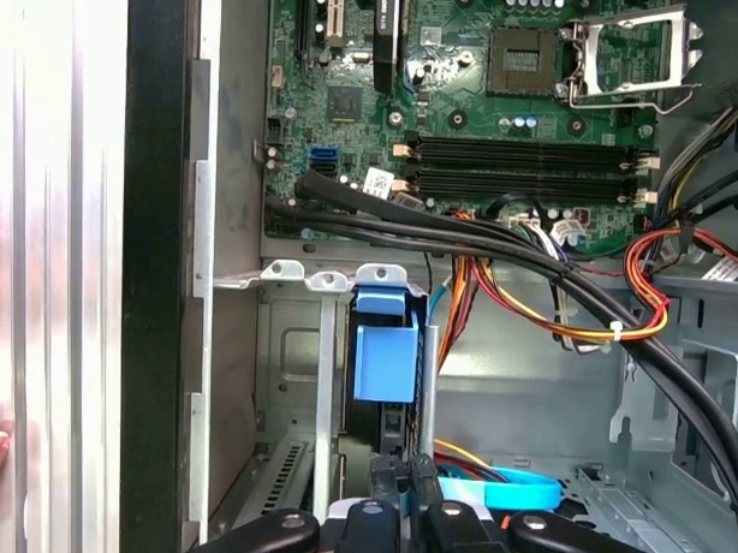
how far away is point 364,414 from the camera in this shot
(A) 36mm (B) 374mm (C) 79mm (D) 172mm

D

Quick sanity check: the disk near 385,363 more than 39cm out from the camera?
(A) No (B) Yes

A

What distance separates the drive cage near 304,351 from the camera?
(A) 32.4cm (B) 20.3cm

A

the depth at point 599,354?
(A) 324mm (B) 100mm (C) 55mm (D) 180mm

A

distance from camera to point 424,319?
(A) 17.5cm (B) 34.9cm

A

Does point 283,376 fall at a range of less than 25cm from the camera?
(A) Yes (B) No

B

